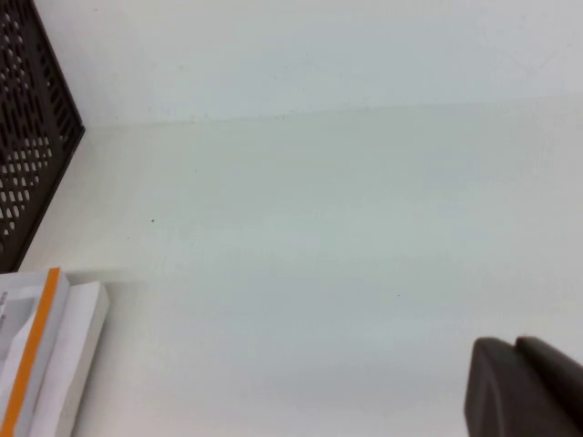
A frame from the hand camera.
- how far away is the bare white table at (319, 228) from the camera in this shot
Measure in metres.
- Depth: 0.450m.
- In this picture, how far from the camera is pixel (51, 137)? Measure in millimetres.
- The camera is 517mm from pixel (51, 137).
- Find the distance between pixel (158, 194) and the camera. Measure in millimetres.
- Estimated at 498mm.
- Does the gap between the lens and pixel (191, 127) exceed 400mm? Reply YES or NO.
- YES.
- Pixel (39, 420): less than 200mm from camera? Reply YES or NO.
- NO.
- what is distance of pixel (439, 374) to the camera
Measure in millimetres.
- 349mm from the camera.
